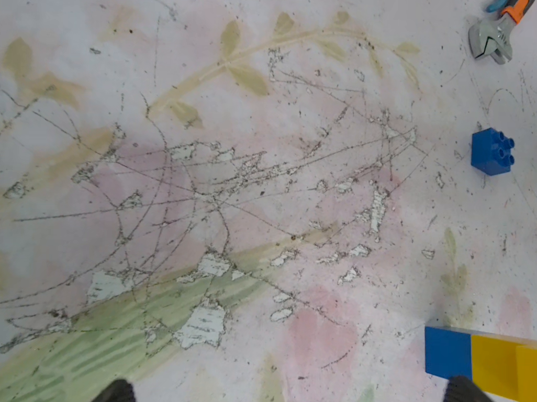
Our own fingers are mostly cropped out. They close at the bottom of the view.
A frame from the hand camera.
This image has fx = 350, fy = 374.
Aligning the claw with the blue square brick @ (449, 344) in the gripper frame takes 11.4cm to the right and 11.3cm down.
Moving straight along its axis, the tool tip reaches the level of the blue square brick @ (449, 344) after 11.9cm.
